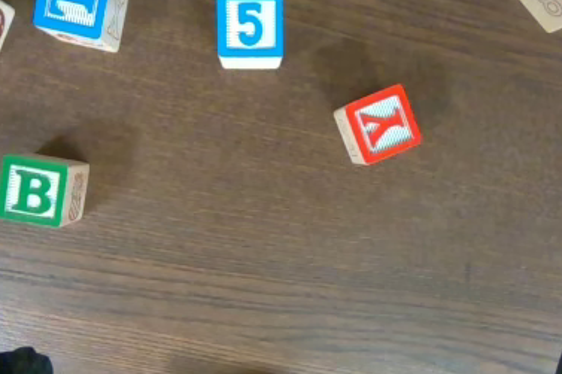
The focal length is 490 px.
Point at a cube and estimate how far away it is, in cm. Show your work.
Pixel: (42, 191)
Opposite edges: (37, 224), (47, 157)
Apparent size = √((47 − 37)² + (224 − 157)²) = 68 px
Actual size ≈ 3.2 cm
Distance from the camera = focal length × actual size ÷ apparent size = 490 × 3.2 ÷ 68 = 23.1 cm
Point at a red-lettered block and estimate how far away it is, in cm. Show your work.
Pixel: (376, 124)
Opposite edges: (366, 97), (390, 156)
Apparent size = √((390 − 366)² + (156 − 97)²) = 64 px
Actual size ≈ 3.0 cm
Distance from the camera = focal length × actual size ÷ apparent size = 490 × 3.0 ÷ 64 = 23.0 cm
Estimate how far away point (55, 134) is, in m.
0.250
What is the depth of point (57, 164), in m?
0.222
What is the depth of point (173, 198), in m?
0.257
